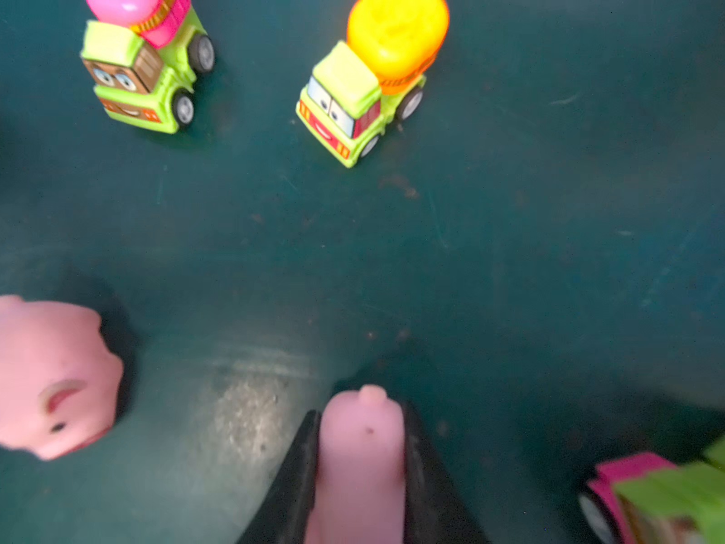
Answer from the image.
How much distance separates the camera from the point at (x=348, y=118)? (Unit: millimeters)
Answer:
96 millimetres
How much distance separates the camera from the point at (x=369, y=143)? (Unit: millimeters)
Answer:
110 millimetres
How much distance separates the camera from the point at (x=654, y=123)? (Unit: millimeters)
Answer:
118 millimetres
